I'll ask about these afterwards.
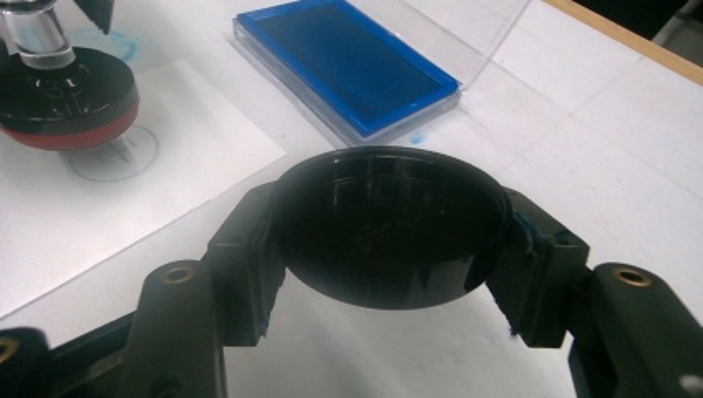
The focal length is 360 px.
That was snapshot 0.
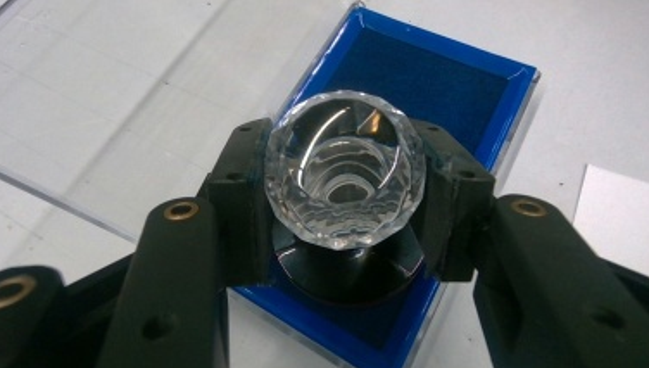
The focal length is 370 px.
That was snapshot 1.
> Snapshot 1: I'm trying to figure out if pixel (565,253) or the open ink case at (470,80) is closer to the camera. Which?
Pixel (565,253)
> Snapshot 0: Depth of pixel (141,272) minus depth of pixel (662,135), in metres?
-0.111 m
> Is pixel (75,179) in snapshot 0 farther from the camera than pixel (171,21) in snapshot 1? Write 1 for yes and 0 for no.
0
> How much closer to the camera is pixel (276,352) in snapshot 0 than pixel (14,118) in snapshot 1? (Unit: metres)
0.050 m
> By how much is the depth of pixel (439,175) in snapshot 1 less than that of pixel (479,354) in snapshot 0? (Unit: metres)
0.058 m
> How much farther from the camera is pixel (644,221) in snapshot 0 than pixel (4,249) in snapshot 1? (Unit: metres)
0.044 m
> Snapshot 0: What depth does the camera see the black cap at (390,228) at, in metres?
0.103 m
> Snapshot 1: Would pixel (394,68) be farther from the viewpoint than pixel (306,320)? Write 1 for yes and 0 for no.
1
